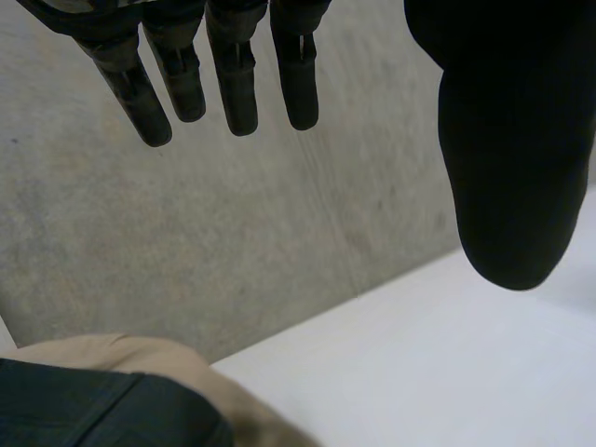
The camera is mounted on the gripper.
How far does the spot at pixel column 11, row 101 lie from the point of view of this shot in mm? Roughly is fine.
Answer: It's roughly 563mm from the lens.
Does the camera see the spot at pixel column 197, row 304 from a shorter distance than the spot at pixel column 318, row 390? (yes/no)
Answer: no
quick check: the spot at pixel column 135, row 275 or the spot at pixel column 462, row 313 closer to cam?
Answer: I'd say the spot at pixel column 462, row 313.
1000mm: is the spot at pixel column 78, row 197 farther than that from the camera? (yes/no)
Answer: no
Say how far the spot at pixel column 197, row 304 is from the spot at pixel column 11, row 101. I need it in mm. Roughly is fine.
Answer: Roughly 435mm.
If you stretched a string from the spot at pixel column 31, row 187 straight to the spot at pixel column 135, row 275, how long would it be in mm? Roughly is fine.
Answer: I'd say 212mm.
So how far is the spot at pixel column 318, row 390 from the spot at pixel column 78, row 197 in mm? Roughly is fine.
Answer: ~480mm
